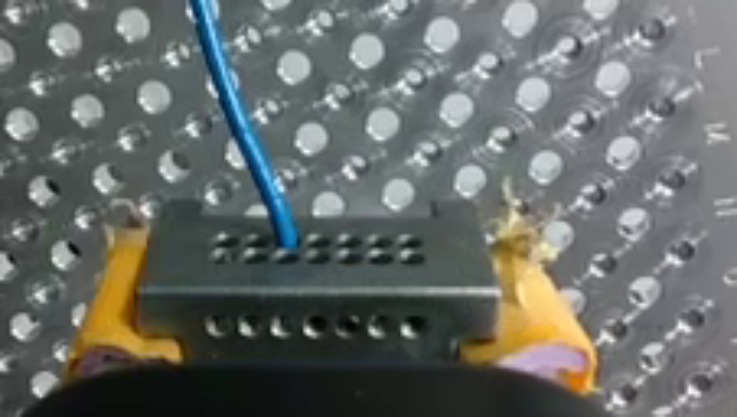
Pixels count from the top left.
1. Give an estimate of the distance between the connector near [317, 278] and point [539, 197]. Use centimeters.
about 15.6 cm
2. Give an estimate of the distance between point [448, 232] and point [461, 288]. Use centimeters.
about 1.2 cm
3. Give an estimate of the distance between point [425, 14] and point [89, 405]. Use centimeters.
about 18.6 cm
